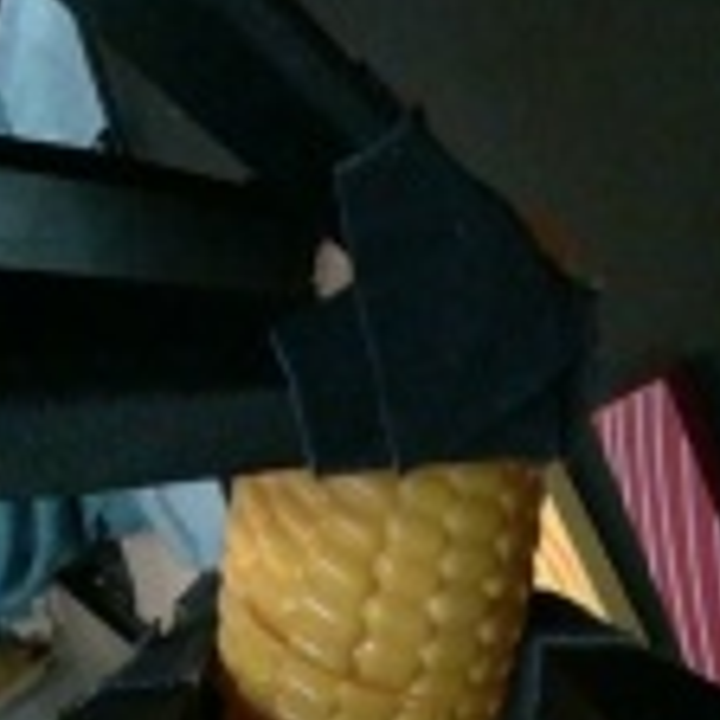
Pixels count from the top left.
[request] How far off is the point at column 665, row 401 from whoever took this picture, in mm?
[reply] approximately 273 mm
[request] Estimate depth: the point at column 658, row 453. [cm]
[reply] approximately 27.8 cm
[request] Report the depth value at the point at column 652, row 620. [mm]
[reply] approximately 305 mm
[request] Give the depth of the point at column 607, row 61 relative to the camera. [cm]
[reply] approximately 26.6 cm
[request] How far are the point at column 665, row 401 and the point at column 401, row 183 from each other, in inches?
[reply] approximately 7.6 in
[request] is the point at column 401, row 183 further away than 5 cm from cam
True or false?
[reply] true
